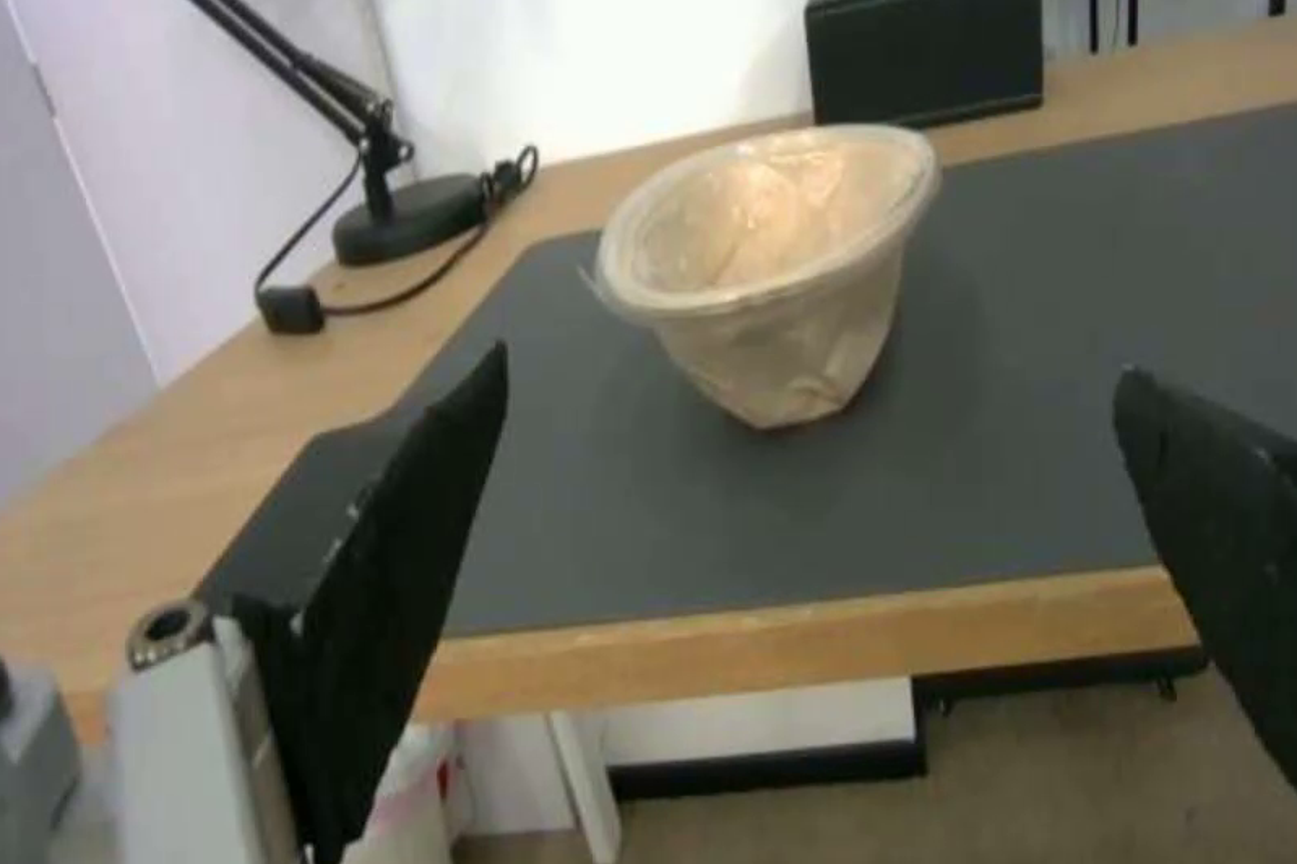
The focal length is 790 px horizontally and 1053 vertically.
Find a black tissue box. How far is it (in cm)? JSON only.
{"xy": [935, 49], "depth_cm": 67.3}
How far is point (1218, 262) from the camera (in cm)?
39.2
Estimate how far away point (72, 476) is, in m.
0.465
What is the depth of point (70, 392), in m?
0.891
